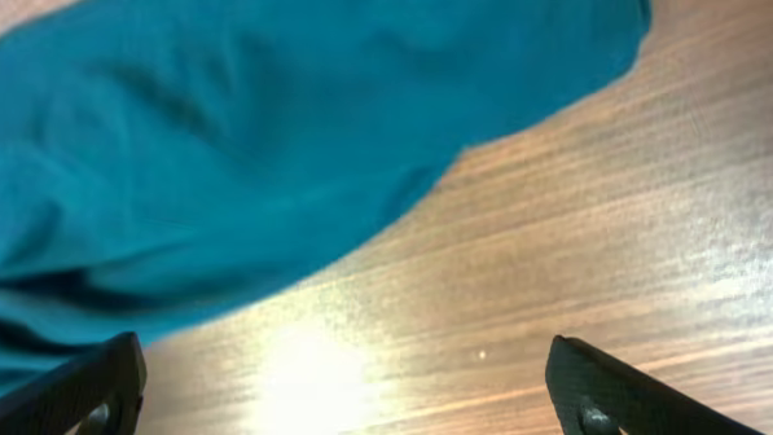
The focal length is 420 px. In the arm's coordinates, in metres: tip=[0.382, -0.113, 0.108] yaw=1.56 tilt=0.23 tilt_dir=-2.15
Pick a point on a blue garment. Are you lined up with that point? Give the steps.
Blue garment: pixel (207, 124)
Going straight down, the gripper lands at: (402, 201)
Offset right in the image ≈ -0.099 m
Offset up in the image ≈ 0.035 m
Image right, in the arm's axes = (cos(yaw), sin(yaw)) = (cos(1.56), sin(1.56)) = (0.011, 1.000)
Image up, in the arm's axes = (-sin(yaw), cos(yaw)) = (-1.000, 0.011)
Move = offset right × image right + offset up × image up = -0.099 × (0.011, 1.000) + 0.035 × (-1.000, 0.011) = (-0.036, -0.099) m
New position = tip + move = (0.382, -0.113) + (-0.036, -0.099) = (0.346, -0.212) m
Distance to move = √((-0.036)² + (-0.099)²) = 0.105 m
Lined up (within 0.02 m)? 0.105 ≥ 0.02, so no
